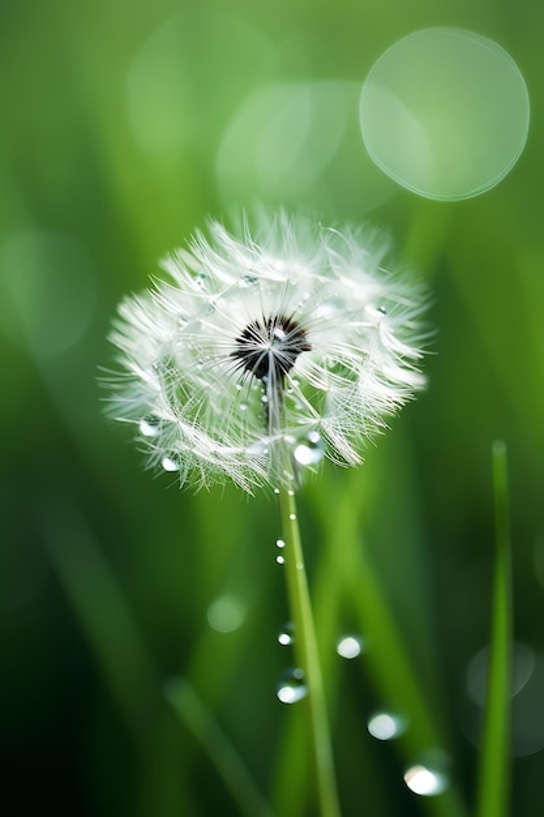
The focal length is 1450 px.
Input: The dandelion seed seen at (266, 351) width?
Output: 4 cm
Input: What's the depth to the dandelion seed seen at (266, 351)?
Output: 19 cm
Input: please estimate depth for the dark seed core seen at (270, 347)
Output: 19 cm
